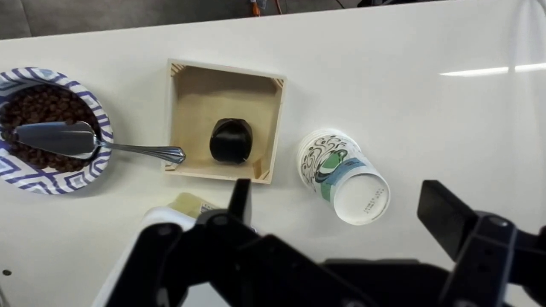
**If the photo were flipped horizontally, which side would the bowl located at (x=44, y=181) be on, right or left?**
right

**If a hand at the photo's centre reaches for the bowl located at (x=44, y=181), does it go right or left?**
left

